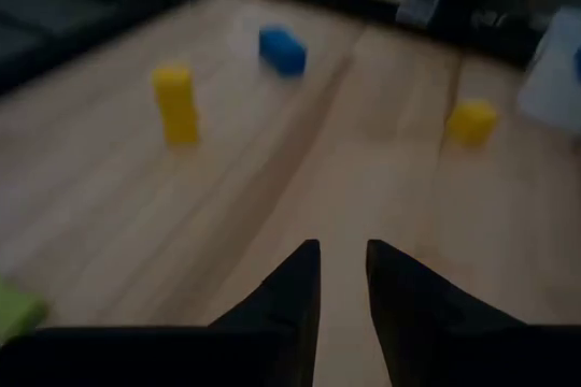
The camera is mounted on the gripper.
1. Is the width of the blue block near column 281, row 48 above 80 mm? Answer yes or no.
no
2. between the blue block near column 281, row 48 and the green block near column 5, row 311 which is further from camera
the blue block
